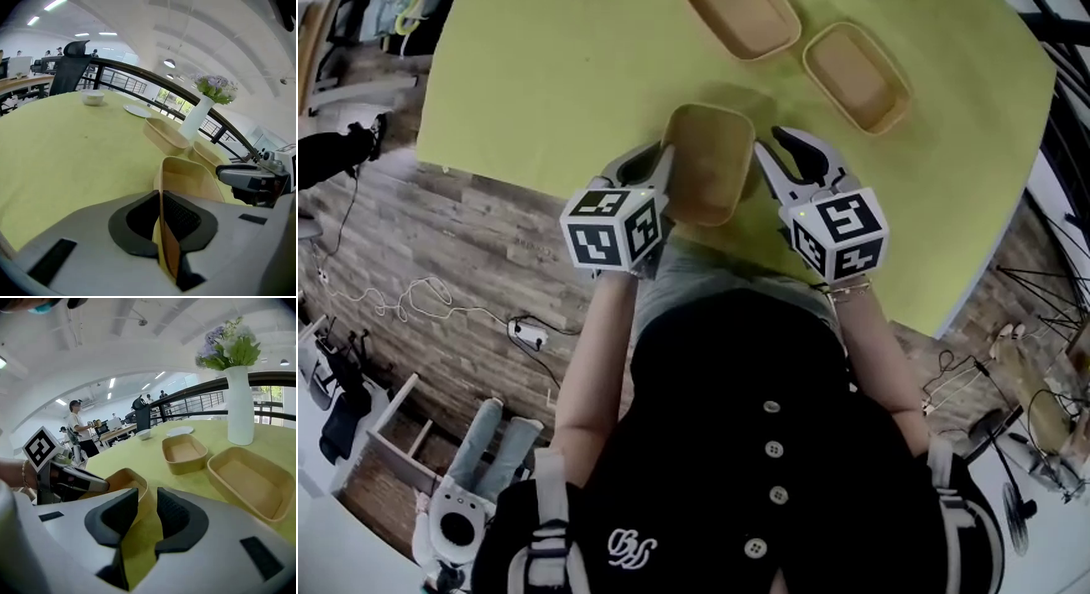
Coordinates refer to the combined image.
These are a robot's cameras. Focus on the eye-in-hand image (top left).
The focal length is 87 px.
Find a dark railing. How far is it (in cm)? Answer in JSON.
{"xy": [132, 72], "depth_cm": 59.0}
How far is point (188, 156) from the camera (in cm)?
31.2
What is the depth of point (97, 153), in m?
0.150
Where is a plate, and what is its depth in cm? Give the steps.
Pixel: (137, 110)
Edge pixels: (123, 105), (150, 116)
Apparent size = √((150 - 123)² + (116 - 105)²) = 29 px
True size ≈ 14.5 cm
Depth = focal length · true size / apparent size = 87 · 14.5 / 29 = 43.5 cm
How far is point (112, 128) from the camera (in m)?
0.229
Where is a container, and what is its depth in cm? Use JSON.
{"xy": [190, 176], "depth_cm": 16.9}
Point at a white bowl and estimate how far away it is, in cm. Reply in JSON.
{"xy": [92, 97], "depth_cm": 24.1}
